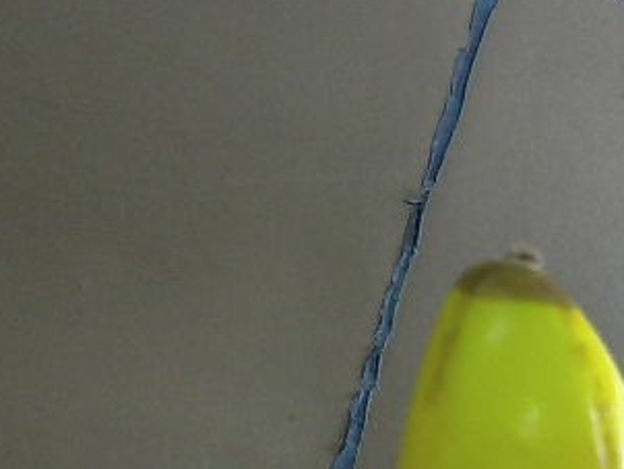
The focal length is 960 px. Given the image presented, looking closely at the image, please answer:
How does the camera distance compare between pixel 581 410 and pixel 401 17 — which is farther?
pixel 401 17

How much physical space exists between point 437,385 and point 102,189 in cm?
22.4

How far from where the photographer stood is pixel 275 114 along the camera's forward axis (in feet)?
1.155

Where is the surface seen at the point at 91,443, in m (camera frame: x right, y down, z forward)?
(-0.076, 0.073, 0.352)

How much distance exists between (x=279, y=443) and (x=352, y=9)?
0.167 meters

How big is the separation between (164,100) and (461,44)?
0.117m

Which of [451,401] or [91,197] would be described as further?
[91,197]

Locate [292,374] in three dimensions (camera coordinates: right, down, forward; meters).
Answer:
(-0.007, 0.054, 0.373)

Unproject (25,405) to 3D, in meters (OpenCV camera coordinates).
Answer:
(-0.095, 0.058, 0.342)

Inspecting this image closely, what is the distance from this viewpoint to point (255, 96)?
34.8 cm

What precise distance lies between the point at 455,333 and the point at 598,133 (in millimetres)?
293

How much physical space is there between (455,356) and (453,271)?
0.261m

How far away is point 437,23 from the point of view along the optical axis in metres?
0.367

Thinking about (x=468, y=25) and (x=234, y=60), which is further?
(x=468, y=25)

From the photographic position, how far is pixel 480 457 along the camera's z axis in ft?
0.412

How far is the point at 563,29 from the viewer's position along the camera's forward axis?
0.386 metres

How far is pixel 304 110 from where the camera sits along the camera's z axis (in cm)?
35.5

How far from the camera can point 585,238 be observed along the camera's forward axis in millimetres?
409

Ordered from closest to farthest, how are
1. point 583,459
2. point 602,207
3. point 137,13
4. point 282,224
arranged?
point 583,459 → point 137,13 → point 282,224 → point 602,207

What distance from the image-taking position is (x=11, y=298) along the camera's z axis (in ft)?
1.096

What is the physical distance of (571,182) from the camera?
0.401 meters

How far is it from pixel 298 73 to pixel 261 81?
0.014m

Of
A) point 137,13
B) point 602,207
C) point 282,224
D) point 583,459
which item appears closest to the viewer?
point 583,459
